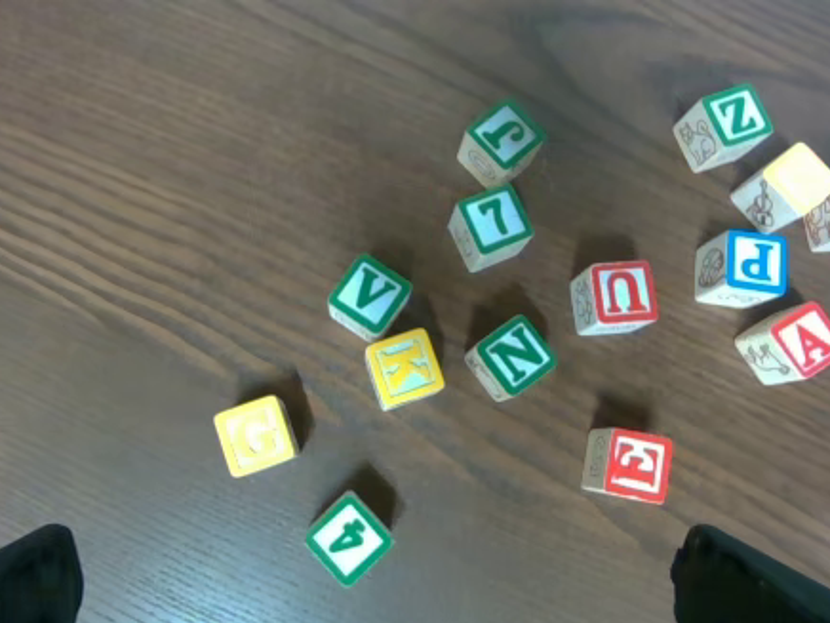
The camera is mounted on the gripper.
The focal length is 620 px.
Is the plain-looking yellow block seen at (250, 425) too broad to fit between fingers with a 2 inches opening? Nope.
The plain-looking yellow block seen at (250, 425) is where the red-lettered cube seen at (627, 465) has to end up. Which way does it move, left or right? Left.
